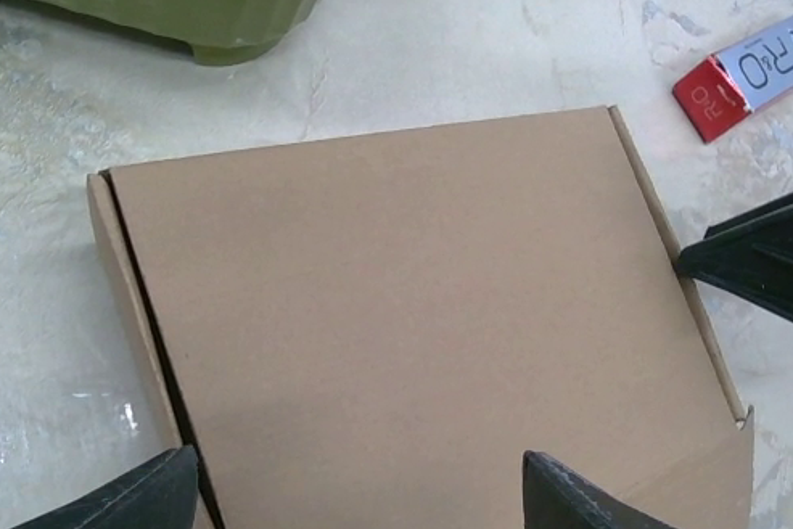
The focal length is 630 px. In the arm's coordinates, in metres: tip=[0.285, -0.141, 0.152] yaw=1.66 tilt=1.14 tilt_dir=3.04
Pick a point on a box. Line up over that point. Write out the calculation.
Box: at (737, 81)
Spot straight below the gripper: (281, 483)
Error right in the picture ≈ 0.304 m
Error up in the picture ≈ 0.276 m
Picture right, in the arm's axes = (cos(yaw), sin(yaw)) = (cos(1.66), sin(1.66)) = (-0.089, 0.996)
Picture up, in the arm's axes = (-sin(yaw), cos(yaw)) = (-0.996, -0.089)
Move = error right × picture right + error up × picture up = 0.304 × (-0.089, 0.996) + 0.276 × (-0.996, -0.089) = (-0.302, 0.278) m
Goal = tip + move = (0.285, -0.141) + (-0.302, 0.278) = (-0.017, 0.137) m
Distance to move = √((-0.302)² + 0.278²) = 0.410 m
Lined up before the move (within 0.02 m)? 0.410 ≥ 0.02, so no
